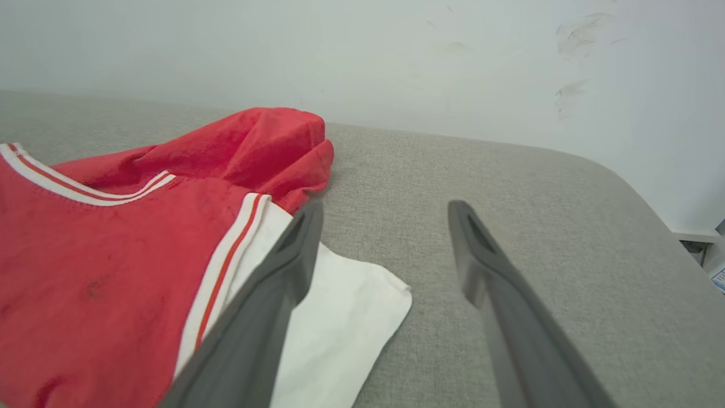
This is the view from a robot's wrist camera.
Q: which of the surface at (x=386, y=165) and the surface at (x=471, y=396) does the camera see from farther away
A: The surface at (x=386, y=165), by depth.
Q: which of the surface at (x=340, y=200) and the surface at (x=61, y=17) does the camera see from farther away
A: The surface at (x=61, y=17), by depth.
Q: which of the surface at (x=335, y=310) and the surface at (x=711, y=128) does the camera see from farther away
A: The surface at (x=711, y=128), by depth.
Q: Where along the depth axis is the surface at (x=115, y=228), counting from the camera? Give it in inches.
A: Maybe 8.7 in.
